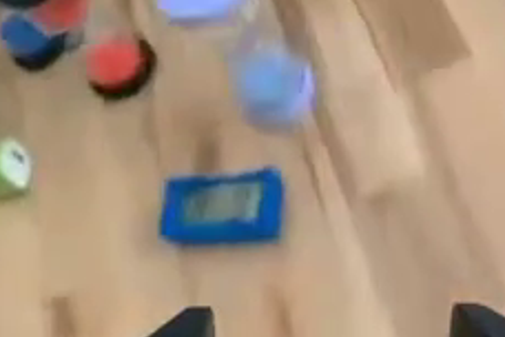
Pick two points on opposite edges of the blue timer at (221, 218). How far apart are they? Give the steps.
Actual span ≈ 3.6 cm
Endpoints: (220, 175), (222, 242)
Apparent span = √((222 − 220)² + (242 − 175)²) = 67 px
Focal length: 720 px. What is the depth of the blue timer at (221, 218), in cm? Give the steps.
Depth = focal length × actual span ÷ apparent span = 720 × 3.6 ÷ 67 = 38.7 cm
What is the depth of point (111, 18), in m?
0.483
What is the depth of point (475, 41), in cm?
36.6
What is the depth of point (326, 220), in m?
0.358
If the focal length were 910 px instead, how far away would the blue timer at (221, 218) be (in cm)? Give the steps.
Depth = focal length × actual span ÷ apparent span = 910 × 3.6 ÷ 67 = 48.9 cm
